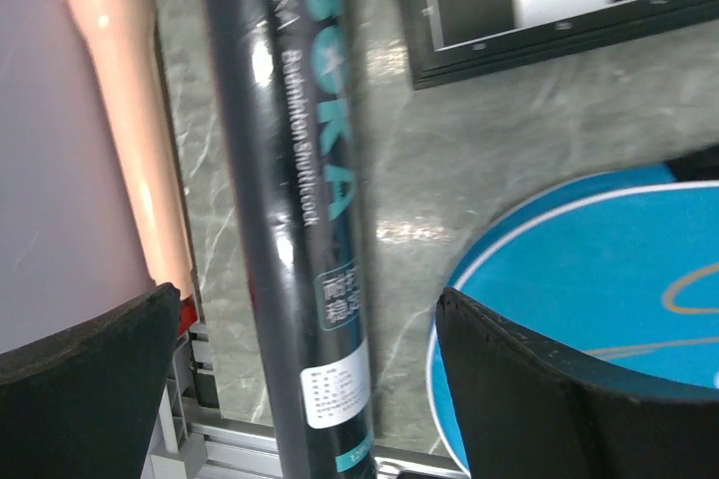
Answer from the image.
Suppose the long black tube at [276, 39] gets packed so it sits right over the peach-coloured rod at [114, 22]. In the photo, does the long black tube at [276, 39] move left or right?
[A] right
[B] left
B
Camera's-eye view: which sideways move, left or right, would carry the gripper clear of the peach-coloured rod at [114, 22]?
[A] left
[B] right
B
